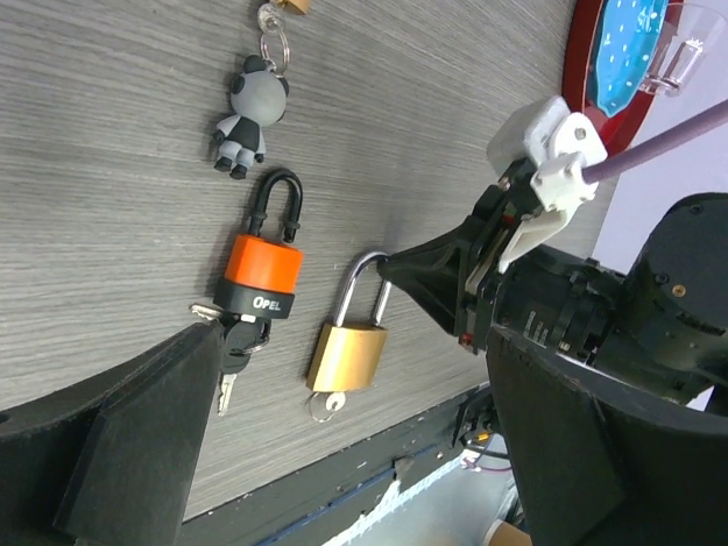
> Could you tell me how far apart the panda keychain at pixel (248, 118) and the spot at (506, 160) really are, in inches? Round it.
5in.
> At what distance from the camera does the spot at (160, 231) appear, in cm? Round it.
22cm.
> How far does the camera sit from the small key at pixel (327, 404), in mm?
365mm.
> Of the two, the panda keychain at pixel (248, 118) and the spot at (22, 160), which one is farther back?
The panda keychain at pixel (248, 118).
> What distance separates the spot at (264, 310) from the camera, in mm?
256mm.
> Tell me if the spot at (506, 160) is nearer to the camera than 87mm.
No.
